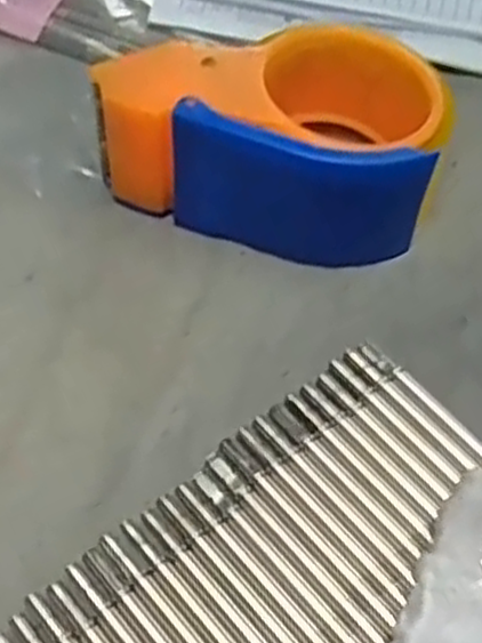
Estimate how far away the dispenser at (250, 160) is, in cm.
36.1
